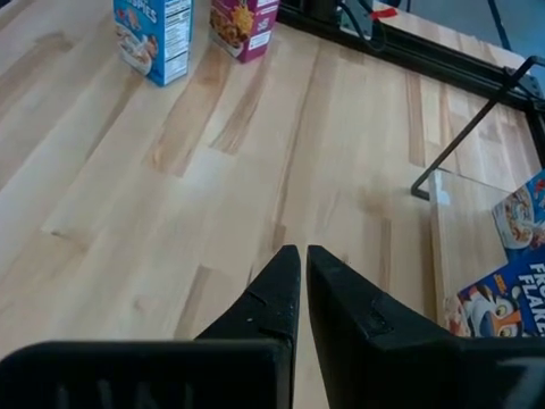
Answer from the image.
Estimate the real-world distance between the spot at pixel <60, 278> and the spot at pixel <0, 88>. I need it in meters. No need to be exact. 0.22 meters
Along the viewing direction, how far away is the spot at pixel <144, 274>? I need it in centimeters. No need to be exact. 30 centimeters
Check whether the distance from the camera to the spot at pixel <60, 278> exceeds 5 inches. Yes
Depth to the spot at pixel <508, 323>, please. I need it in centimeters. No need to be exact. 23 centimeters
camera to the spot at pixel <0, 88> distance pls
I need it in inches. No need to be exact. 14 inches
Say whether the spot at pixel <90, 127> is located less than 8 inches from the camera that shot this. No
